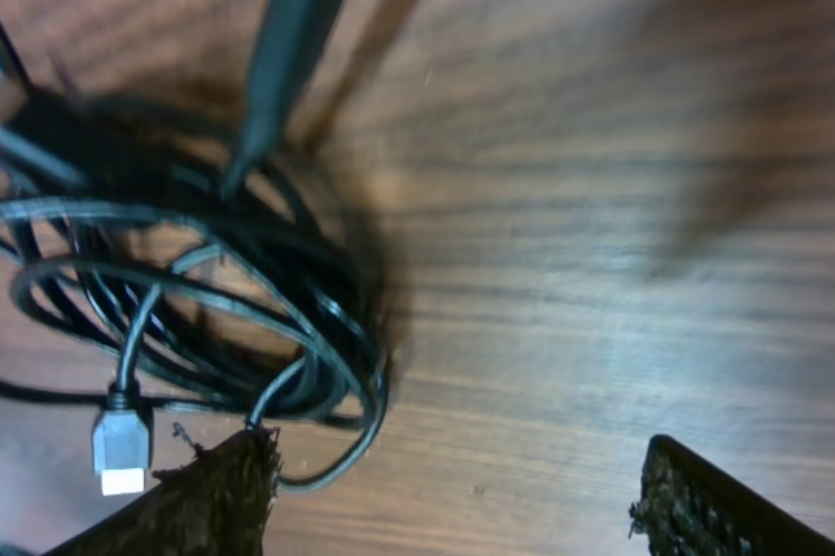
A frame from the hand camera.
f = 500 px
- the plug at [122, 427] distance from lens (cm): 16.1
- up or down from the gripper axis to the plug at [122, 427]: down
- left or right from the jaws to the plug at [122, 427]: left
